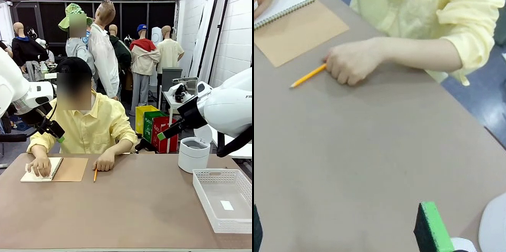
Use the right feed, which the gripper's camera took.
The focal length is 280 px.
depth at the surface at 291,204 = 43 cm
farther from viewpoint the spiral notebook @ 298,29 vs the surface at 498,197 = the spiral notebook @ 298,29
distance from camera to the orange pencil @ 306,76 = 54 cm
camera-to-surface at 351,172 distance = 47 cm
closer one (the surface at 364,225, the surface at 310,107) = the surface at 364,225
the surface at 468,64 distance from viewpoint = 58 cm
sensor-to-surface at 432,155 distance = 52 cm
